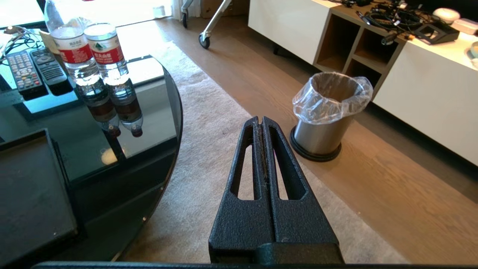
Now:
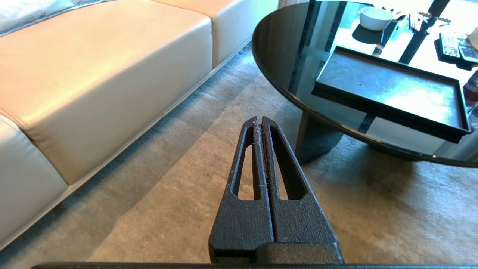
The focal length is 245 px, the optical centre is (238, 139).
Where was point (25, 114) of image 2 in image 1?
out of view
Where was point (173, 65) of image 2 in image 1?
hidden
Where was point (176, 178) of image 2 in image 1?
hidden
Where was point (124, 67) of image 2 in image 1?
out of view
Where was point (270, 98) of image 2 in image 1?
[200, 106]
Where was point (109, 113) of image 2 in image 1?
out of view
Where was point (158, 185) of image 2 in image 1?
hidden
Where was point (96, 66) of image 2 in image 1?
out of view
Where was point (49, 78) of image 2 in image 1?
out of view
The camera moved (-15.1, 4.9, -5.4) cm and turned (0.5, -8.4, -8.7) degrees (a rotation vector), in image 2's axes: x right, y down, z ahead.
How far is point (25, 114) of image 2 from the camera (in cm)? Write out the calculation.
Match in image 1: out of view, so can't triangulate
Depth ≈ 55.9 cm
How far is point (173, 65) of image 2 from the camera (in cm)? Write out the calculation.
Match in image 1: hidden, so can't triangulate
Depth ≈ 92.3 cm
